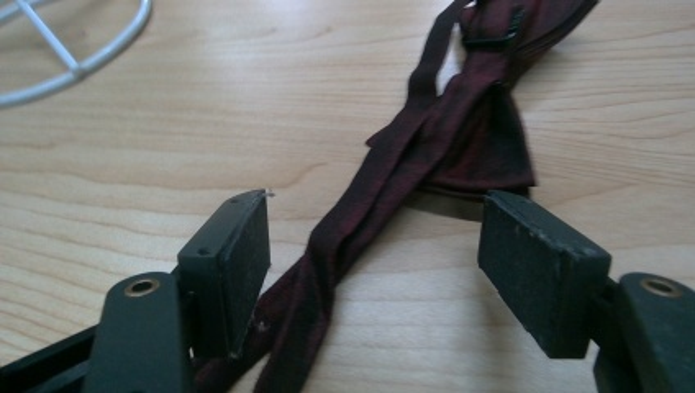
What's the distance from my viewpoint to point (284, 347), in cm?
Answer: Maybe 10.3 cm.
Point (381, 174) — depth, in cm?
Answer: Around 12.2 cm.
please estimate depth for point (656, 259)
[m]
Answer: Its depth is about 0.107 m.
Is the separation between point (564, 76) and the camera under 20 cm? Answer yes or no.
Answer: Yes.
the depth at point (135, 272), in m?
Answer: Estimated at 0.127 m.
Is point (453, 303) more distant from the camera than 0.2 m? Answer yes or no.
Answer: No.
